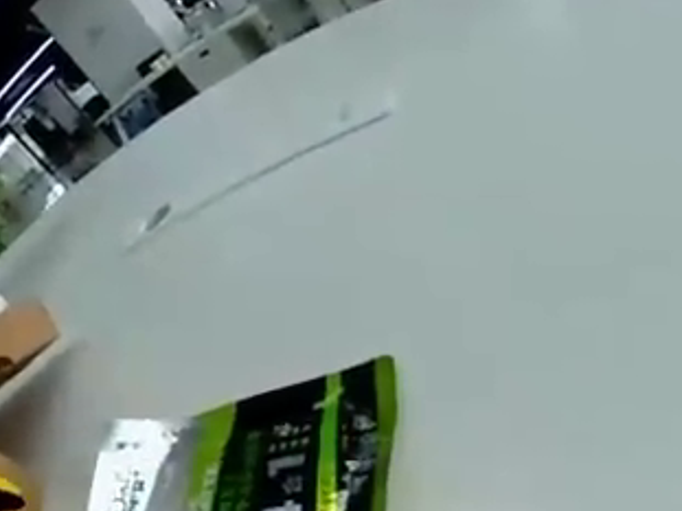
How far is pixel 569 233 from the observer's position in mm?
185

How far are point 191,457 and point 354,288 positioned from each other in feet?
0.36

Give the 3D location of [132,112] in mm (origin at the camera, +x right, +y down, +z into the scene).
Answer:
(-1866, -1414, 3860)

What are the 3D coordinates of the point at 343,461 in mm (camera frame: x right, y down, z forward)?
(1, 71, 148)

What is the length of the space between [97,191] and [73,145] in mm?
5410

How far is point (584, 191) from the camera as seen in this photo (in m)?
0.20

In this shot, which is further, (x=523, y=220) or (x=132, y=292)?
(x=132, y=292)

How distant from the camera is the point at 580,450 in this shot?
0.12m

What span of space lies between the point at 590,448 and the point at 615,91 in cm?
23.8

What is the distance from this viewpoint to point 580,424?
0.408 feet

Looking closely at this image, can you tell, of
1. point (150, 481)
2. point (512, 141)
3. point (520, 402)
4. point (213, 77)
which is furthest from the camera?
point (213, 77)

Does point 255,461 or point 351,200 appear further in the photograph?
point 351,200

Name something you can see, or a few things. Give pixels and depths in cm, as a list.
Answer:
- pouch [268, 492]: 15.0 cm

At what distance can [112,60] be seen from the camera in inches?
176.09

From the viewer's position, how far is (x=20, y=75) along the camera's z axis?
15.014 feet

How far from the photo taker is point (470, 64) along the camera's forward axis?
0.37 meters

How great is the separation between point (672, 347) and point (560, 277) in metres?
0.06

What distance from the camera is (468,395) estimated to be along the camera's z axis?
15.2 cm
